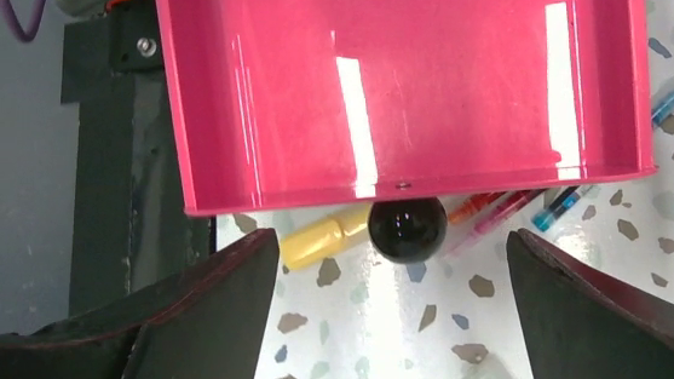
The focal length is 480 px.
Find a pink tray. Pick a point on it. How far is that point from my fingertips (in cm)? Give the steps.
Where the fingertips would meet: at (389, 240), depth ≈ 14.9 cm
Pink tray: at (373, 41), depth ≈ 19.9 cm
Forward = object depth - fingertip depth = 19.9 - 14.9 = 5.0 cm
Right of the fingertips ≈ -0.7 cm
Down from the fingertips ≈ -7.7 cm
Straight-line distance = sqrt(forward^2 + right^2 + down^2) = sqrt(5.0^2 + (-0.7)^2 + (-7.7)^2) = 9.2 cm
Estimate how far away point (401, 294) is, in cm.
29.7
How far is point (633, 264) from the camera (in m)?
0.271
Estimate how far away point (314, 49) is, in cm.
20.3
